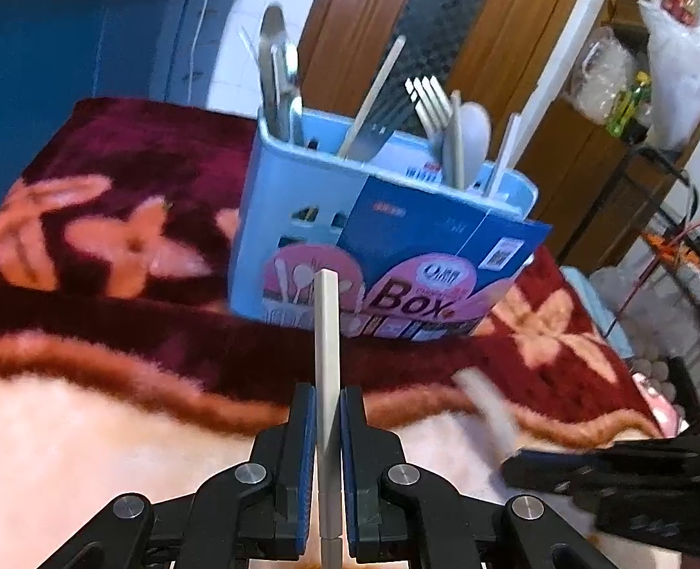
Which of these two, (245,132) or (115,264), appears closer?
(115,264)

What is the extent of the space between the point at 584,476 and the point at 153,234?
290 millimetres

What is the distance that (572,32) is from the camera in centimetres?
109.4

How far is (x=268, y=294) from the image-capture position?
0.696 ft

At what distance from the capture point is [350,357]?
0.228m

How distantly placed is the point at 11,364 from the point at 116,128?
28.1 centimetres

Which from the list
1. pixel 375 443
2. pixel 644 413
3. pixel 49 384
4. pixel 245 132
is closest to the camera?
pixel 375 443

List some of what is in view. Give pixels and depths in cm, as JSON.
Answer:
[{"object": "pale chopstick", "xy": [326, 316], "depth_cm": 12.8}, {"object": "plush blanket", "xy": [83, 464], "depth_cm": 12.6}, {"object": "light blue utensil holder", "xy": [379, 220], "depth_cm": 18.3}]

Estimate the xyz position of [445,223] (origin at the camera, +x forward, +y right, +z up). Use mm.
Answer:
(189, 46, 30)

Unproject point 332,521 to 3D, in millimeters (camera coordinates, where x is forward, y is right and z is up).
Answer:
(102, -4, -70)

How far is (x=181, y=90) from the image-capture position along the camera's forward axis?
1109 mm

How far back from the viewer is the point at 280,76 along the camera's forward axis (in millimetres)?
183

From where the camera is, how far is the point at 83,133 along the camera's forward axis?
302mm

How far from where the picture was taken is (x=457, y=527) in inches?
2.46

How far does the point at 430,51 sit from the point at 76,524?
1.516m

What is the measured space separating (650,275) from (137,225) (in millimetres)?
841

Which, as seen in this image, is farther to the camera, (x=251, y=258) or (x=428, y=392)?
(x=428, y=392)

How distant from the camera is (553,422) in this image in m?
0.247
